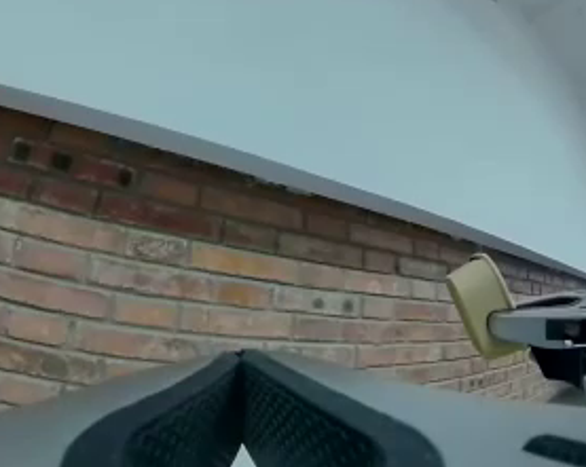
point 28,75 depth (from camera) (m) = 0.329
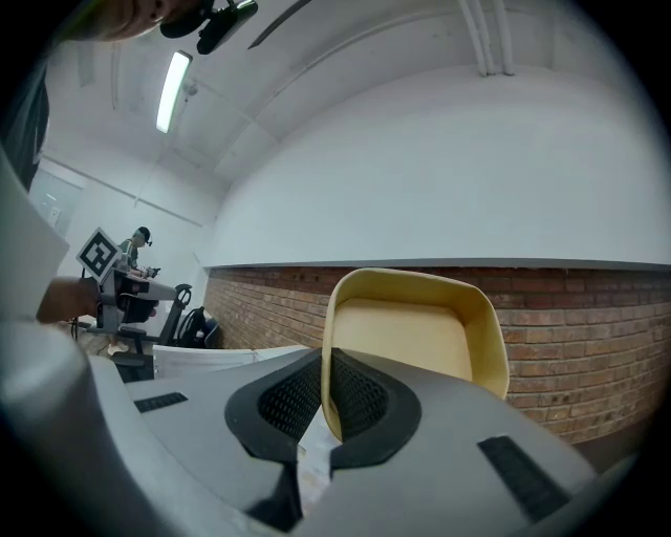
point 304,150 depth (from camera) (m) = 1.196
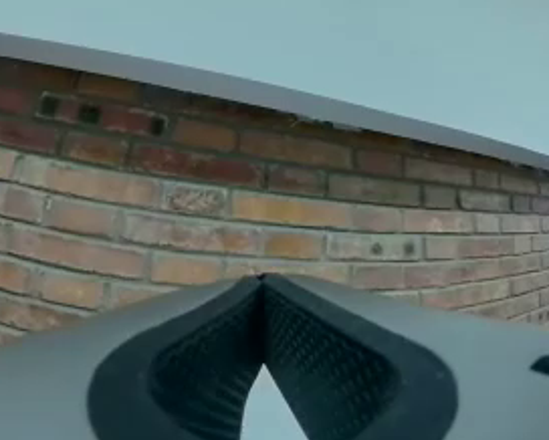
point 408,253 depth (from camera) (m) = 0.654
